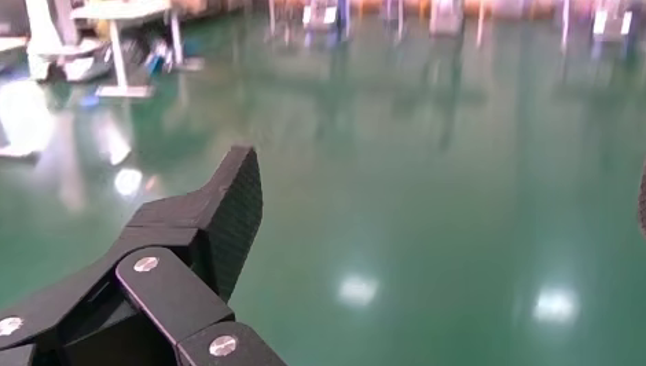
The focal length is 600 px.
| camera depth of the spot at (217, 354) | 9.2 cm |
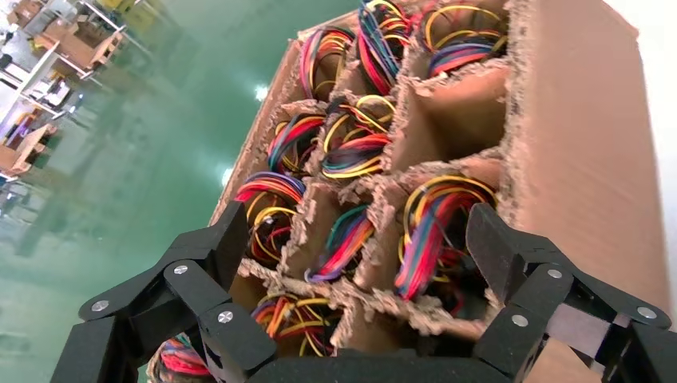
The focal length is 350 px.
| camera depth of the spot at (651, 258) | 24.3 cm |
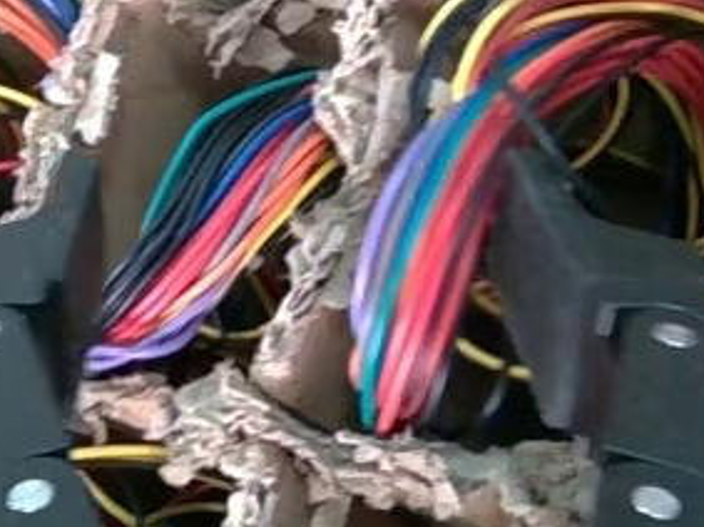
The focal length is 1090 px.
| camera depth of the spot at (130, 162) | 23.7 cm |
